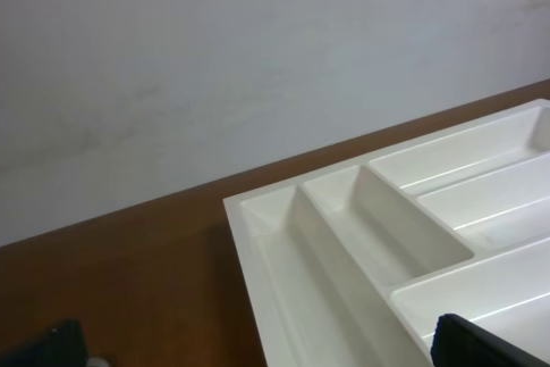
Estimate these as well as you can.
the container at (x=442, y=228) forward offset from the fingertips along the tool axis - 19.9 centimeters
lateral correction for the container at (x=442, y=228) - right
